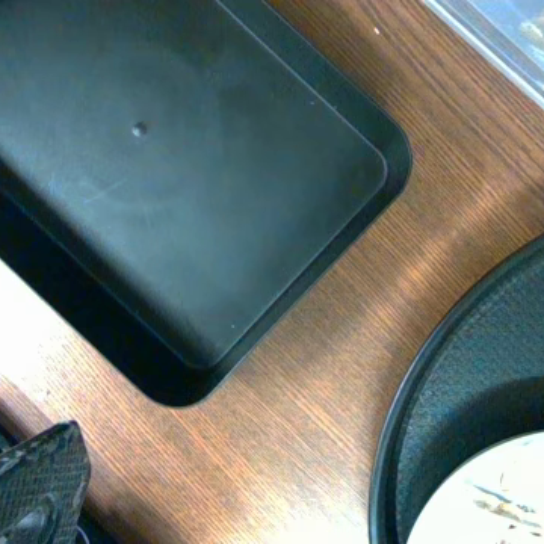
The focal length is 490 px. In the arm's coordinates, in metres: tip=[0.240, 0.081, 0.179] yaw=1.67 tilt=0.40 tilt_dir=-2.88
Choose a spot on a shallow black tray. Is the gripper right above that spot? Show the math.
Shallow black tray: pixel (147, 166)
Spot straight below the gripper: (348, 310)
Gap right in the picture: about -0.117 m
Gap up in the picture: about 0.081 m
Picture right, in the arm's axes = (cos(yaw), sin(yaw)) = (cos(1.67), sin(1.67)) = (-0.099, 0.995)
Picture up, in the arm's axes = (-sin(yaw), cos(yaw)) = (-0.995, -0.099)
Move = gap right * picture right + gap up * picture up = -0.117 * (-0.099, 0.995) + 0.081 * (-0.995, -0.099) = (-0.069, -0.124) m
Goal = tip + move = (0.240, 0.081) + (-0.069, -0.124) = (0.171, -0.043) m
Length of the move = sqrt((-0.069)^2 + (-0.124)^2) = 0.142 m
Lined up (within 0.02 m)? 0.142 >= 0.02, so no
